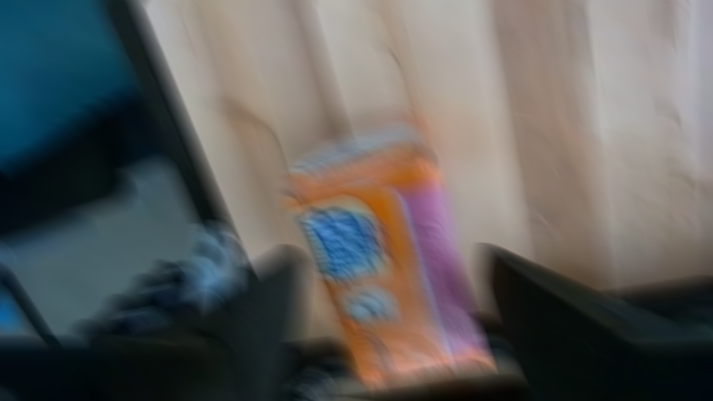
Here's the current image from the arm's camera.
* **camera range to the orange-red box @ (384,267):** 0.10 metres
